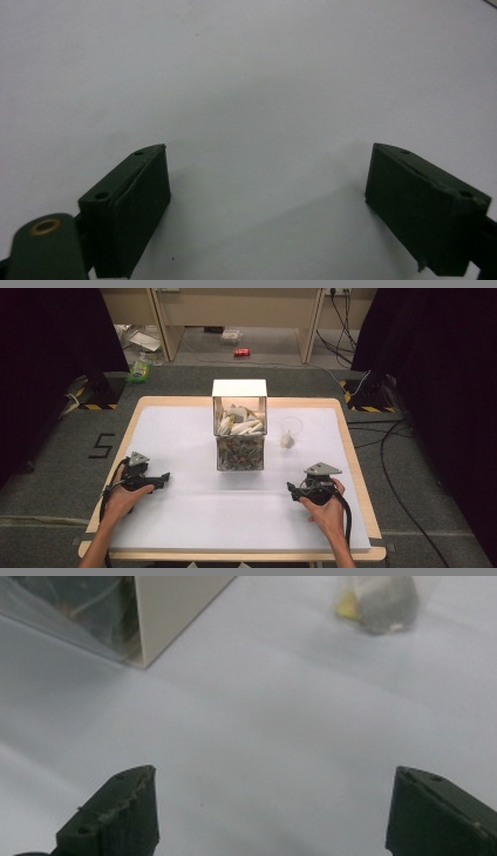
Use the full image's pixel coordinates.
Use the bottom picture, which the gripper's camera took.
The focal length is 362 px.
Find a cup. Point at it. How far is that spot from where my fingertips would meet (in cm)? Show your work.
Where the fingertips would meet: pixel (268, 784), depth ≈ 11.2 cm
Cup: pixel (378, 593), depth ≈ 17.7 cm
Ahead = object depth - fingertip depth = 17.7 - 11.2 = 6.5 cm
Right of the fingertips ≈ 6.0 cm
Down from the fingertips ≈ -9.1 cm
Straight-line distance = √(ahead² + right² + down²) = √(6.5² + 6.0² + (-9.1)²) = 12.7 cm
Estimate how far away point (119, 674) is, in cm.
18.1
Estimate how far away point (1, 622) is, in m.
0.20
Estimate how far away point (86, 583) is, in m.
0.14
